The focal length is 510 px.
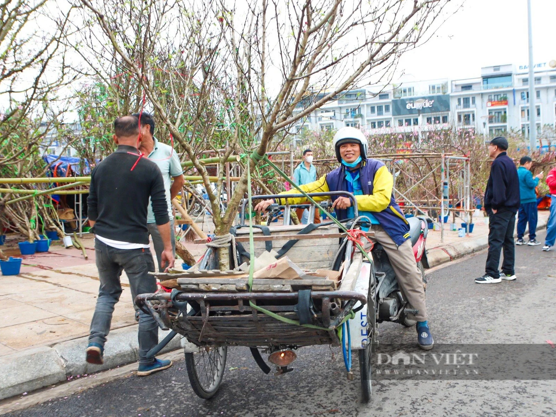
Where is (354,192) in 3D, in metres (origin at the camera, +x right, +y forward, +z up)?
(0.64, 4.18, 0.14)

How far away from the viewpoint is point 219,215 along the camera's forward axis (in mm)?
5612

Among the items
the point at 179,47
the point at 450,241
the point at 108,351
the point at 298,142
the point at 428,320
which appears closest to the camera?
the point at 108,351

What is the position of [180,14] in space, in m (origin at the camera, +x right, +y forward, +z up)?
(-1.31, 6.84, 2.61)

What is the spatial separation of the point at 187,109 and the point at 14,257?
12.9 feet

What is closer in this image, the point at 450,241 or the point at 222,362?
the point at 222,362

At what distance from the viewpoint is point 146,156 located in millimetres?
4784

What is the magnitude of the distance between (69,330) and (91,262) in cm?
421

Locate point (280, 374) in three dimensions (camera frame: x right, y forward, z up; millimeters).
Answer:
(21, 3621, -1189)

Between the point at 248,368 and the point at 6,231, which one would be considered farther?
the point at 6,231

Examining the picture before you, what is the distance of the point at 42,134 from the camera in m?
7.83

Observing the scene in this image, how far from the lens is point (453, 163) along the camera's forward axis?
15307 mm

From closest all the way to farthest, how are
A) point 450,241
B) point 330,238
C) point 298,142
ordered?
point 330,238
point 450,241
point 298,142

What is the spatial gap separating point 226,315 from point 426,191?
35.9ft

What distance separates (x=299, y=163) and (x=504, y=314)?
771cm

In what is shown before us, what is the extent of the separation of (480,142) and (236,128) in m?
16.6

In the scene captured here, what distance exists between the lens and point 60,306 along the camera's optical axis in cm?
582

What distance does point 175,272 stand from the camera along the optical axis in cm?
289

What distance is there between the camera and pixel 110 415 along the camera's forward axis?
3.41 metres

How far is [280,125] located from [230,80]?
399cm

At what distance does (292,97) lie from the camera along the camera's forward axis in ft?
18.8

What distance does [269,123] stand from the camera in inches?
189

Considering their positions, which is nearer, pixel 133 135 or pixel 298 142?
pixel 133 135
